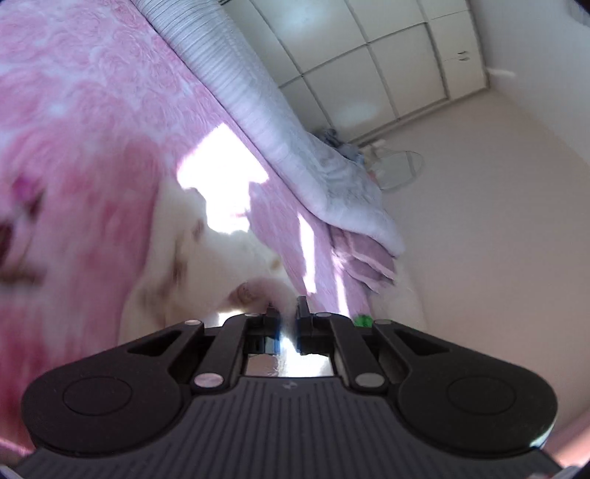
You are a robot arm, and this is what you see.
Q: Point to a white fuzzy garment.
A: column 207, row 265
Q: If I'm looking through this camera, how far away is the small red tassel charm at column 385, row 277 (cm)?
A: I can't tell, because I don't see any small red tassel charm.
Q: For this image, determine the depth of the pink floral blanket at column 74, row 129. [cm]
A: 22.5 cm.
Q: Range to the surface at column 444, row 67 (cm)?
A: 171.3 cm.
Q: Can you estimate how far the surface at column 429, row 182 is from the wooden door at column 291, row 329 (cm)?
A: The camera can't see the wooden door from here.
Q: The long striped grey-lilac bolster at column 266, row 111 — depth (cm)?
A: 74.6 cm.
